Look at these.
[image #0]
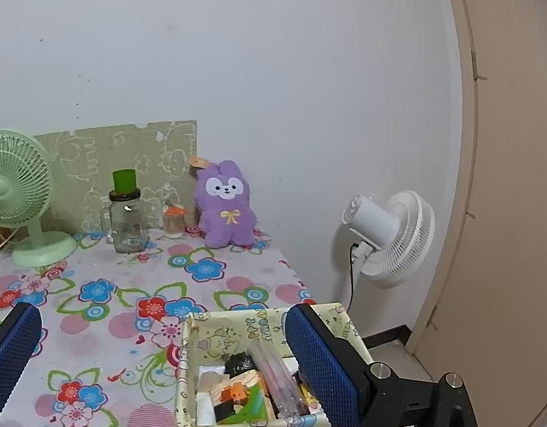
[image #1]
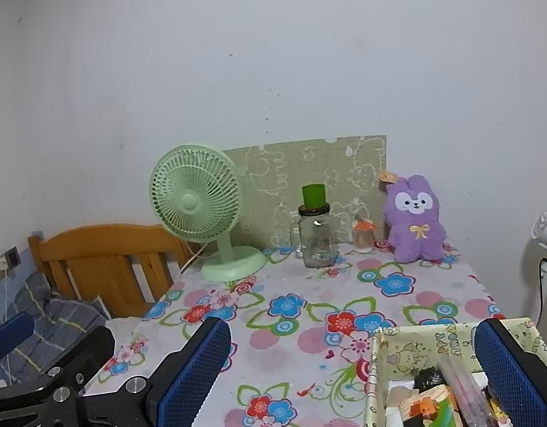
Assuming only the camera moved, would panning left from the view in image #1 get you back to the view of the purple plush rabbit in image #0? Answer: no
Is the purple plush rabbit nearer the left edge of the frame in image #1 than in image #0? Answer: no
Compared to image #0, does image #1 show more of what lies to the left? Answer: yes
